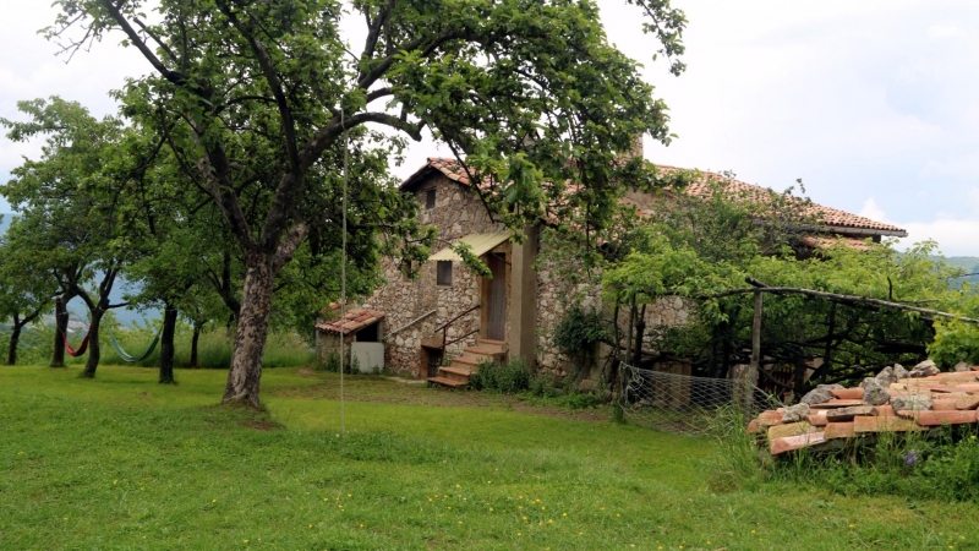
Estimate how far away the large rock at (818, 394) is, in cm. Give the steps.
Endpoints: (800, 398), (842, 388)
Physical size ≈ 38.4 cm
Size in the image = √((842 - 800)² + (398 - 388)²) = 43 px
Focal length ≈ 730 px
Depth = focal length · physical size / size in the image = 730 · 38.4 / 43 = 651.9 cm
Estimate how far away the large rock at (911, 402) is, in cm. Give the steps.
Endpoints: (890, 404), (932, 401)
Physical size ≈ 32.1 cm
Size in the image = √((932 - 890)² + (404 - 401)²) = 42 px
Depth = focal length · physical size / size in the image = 730 · 32.1 / 42 = 557.9 cm
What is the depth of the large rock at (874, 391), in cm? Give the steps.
Endpoints: (862, 394), (890, 394)
Physical size ≈ 22.5 cm
Size in the image = 890 - 862 = 28 px
Depth = focal length · physical size / size in the image = 730 · 22.5 / 28 = 586.6 cm
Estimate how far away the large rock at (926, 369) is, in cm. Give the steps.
Endpoints: (908, 373), (939, 368)
Physical size ≈ 28.3 cm
Size in the image = √((939 - 908)² + (373 - 368)²) = 31 px
Depth = focal length · physical size / size in the image = 730 · 28.3 / 31 = 666.4 cm
